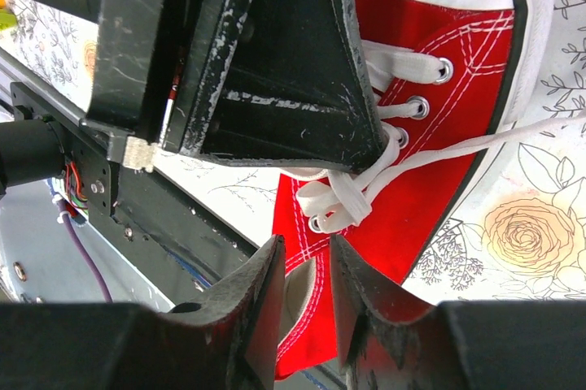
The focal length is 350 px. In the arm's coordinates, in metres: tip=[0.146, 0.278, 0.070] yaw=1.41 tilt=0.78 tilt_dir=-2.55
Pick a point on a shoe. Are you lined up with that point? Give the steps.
Shoe: at (455, 50)
Where the gripper would land if it went straight down: (320, 232)
Gap right in the image: about 0.046 m
Gap up in the image: about 0.074 m
Image right, in the arm's axes = (cos(yaw), sin(yaw)) = (cos(1.41), sin(1.41)) = (0.160, 0.987)
Image up, in the arm's axes = (-sin(yaw), cos(yaw)) = (-0.987, 0.160)
Move = gap right * image right + gap up * image up = 0.046 * (0.160, 0.987) + 0.074 * (-0.987, 0.160) = (-0.066, 0.057) m
New position = tip + move = (0.146, 0.278) + (-0.066, 0.057) = (0.080, 0.335) m
Length of the move = sqrt((-0.066)^2 + 0.057^2) = 0.087 m
Lined up (within 0.02 m)? 0.087 >= 0.02, so no
